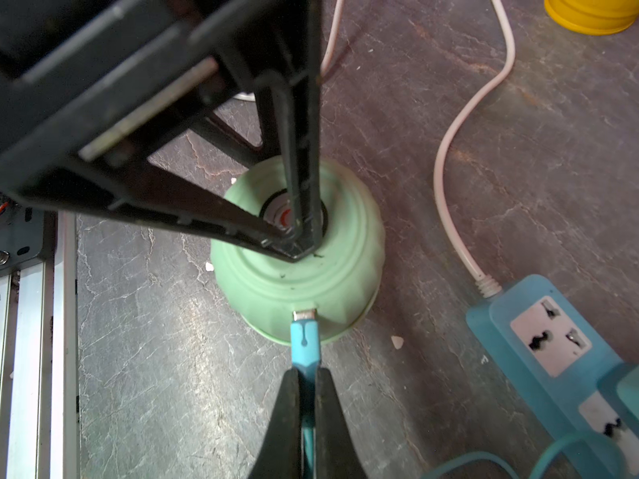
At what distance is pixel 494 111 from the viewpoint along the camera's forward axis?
0.27 metres

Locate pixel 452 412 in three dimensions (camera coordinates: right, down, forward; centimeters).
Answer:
(8.8, 10.7, 18.4)

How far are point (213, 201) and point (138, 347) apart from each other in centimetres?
19.0

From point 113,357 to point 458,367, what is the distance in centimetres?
25.6

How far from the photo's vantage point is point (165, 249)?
0.23 meters

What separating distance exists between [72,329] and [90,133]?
0.25 meters

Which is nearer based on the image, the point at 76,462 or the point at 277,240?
the point at 277,240

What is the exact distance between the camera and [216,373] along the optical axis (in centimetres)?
19.6

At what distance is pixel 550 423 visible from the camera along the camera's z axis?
172 millimetres

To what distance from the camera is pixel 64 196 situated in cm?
4.9

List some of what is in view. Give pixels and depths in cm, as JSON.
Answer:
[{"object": "teal plug", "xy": [304, 339], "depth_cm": 9.6}]

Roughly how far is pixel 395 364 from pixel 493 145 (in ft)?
0.68

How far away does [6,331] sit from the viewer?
21.0 centimetres

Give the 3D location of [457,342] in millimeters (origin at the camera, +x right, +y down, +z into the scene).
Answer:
(99, 69, 199)

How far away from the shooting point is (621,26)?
29.3 centimetres

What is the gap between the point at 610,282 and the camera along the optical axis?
210 millimetres

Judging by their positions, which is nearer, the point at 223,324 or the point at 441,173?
the point at 223,324

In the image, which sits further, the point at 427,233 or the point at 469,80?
the point at 469,80
